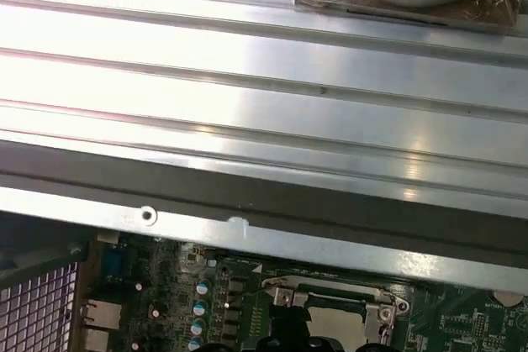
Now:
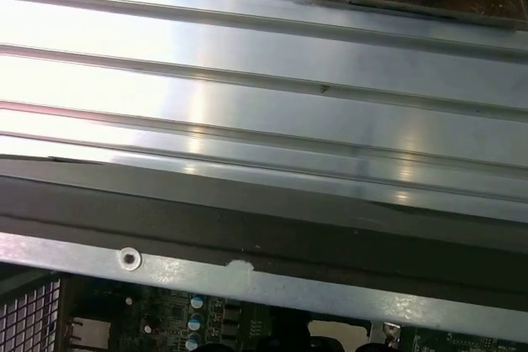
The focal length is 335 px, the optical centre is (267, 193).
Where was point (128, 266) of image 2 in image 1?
[146, 222]
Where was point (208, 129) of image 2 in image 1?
[215, 128]
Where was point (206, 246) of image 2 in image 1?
[209, 205]
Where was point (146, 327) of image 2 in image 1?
[154, 311]
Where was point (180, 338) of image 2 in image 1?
[186, 324]
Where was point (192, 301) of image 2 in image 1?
[198, 287]
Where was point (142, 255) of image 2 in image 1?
[158, 212]
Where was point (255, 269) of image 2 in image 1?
[249, 224]
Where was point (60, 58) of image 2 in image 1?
[79, 62]
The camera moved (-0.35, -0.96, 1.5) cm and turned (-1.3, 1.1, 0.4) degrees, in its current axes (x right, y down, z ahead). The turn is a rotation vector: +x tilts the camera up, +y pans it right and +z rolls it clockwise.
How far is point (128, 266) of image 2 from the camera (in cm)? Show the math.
In image 1: (146, 222)
Lens distortion: small
With the camera's turn undone = (146, 222) rotated by (1.3, -1.1, -0.4) degrees = (139, 215)
Shift in y = 215 - 266 = -51 px
Pixels from centre = 215 - 193 = 22 px
Depth = (focal length * move down - pixels from centre * move ahead) / shift = (335 * (-0.96) - 22 * 1.5) / (-51) = (-321.6 - 33) / (-51) = -354.6 / (-51) = 7.0 cm
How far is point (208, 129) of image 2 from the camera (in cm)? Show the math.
In image 1: (215, 128)
Lens distortion: small
With the camera's turn undone = (215, 128) rotated by (1.3, -1.1, -0.4) degrees = (208, 120)
Shift in y = 120 - 129 = -9 px, too small to triangulate
Depth ≈ 24.3 cm
